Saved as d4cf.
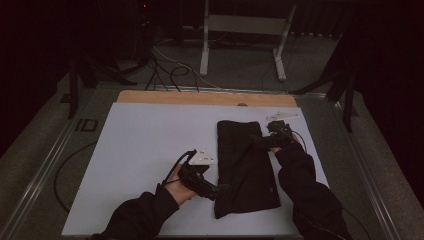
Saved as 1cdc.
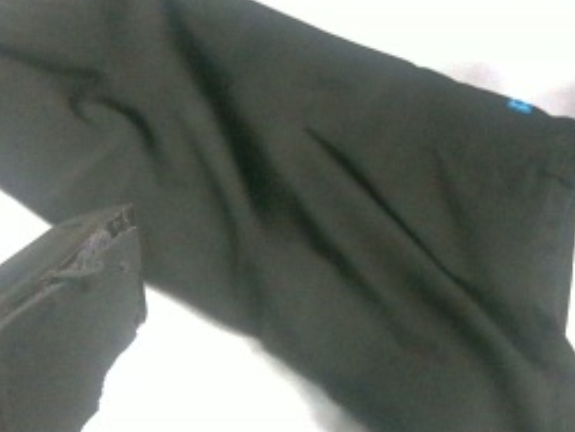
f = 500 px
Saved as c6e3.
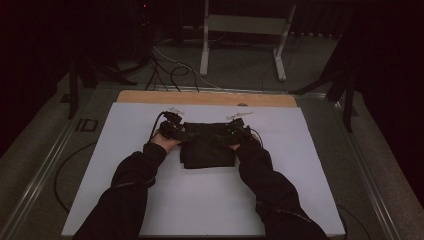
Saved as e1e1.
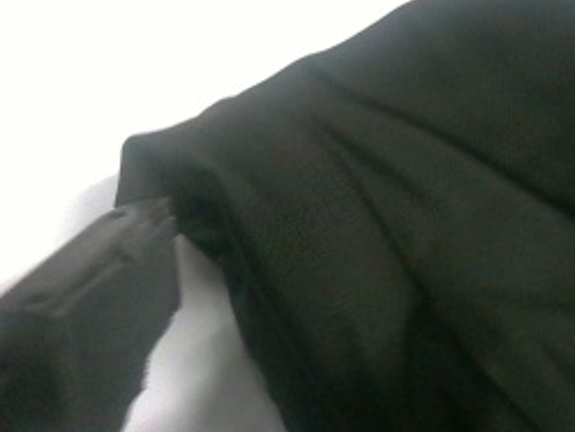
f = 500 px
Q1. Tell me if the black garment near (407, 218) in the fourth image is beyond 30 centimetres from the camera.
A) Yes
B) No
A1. B) No

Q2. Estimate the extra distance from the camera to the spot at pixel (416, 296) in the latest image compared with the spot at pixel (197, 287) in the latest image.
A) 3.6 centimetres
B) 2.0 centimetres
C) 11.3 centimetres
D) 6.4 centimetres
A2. B) 2.0 centimetres

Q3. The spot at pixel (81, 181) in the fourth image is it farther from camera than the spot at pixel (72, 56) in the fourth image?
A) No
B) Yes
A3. A) No

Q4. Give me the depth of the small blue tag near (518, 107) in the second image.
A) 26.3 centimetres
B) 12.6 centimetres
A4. A) 26.3 centimetres

